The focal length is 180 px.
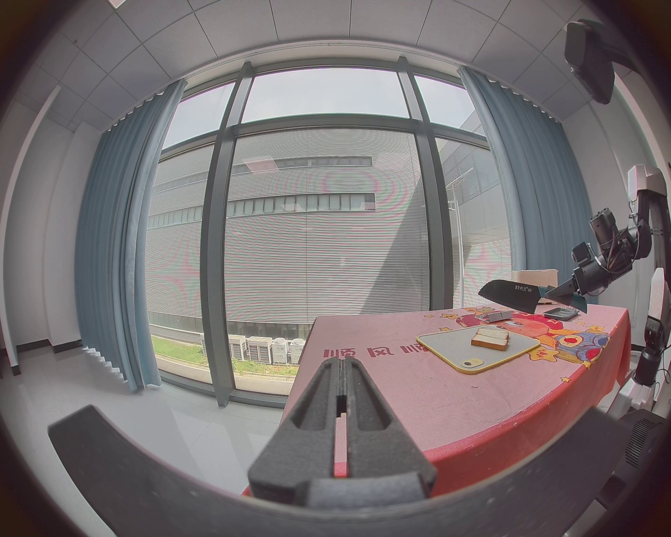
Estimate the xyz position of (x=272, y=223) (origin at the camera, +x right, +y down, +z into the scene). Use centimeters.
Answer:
(-41.1, -28.9, 113.0)

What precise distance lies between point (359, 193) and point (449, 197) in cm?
67.0

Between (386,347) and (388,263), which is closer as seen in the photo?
(386,347)

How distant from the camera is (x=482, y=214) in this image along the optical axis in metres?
1.135

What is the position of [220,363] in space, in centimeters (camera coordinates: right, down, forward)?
(-76.2, 63.3, 100.0)

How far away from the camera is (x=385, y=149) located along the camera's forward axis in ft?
3.726

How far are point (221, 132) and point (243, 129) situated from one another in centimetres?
17.1

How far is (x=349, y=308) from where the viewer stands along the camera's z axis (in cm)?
113.4

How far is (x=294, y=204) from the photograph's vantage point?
44.43 inches

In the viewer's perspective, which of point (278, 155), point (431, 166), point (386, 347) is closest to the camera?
point (386, 347)

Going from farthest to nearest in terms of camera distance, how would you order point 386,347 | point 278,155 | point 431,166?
point 278,155 → point 431,166 → point 386,347

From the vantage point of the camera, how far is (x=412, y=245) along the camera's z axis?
1.135 m

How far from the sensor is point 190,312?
1.096 m

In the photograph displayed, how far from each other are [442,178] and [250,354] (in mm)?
1743

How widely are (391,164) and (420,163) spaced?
224mm

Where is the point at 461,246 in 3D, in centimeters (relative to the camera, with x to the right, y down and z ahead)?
(89.0, -14.9, 113.3)

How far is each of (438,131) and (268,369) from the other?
85.69 inches

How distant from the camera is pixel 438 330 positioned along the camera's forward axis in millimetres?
457

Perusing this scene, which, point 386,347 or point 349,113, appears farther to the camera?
point 349,113

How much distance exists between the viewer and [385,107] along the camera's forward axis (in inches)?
45.03

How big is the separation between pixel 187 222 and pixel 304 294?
1023 millimetres

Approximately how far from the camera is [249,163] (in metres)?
1.130

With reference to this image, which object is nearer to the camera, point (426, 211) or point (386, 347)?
point (386, 347)
